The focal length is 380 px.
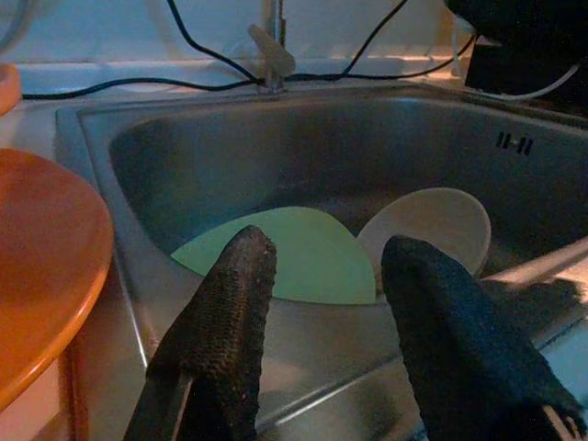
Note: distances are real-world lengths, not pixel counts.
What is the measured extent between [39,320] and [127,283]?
0.03 m

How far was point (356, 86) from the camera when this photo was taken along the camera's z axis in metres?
0.57

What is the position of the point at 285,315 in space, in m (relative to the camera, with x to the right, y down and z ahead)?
(-0.005, 0.035, 0.138)

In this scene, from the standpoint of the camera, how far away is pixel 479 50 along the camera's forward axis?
0.56 metres

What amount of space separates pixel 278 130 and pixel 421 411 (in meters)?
0.44

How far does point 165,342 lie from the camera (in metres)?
0.07

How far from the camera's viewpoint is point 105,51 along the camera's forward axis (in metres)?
0.43

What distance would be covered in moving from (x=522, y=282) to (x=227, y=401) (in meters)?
0.15

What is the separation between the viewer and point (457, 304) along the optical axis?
0.07 meters

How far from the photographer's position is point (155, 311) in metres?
0.14

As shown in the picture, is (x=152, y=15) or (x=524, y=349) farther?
(x=152, y=15)

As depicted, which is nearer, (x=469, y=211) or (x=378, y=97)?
(x=469, y=211)

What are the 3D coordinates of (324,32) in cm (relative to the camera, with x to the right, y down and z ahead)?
(4.1, -29.3, 56.8)

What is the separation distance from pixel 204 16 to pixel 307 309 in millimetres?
456

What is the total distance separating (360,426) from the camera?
0.10 meters

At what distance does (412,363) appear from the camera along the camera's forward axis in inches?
3.11
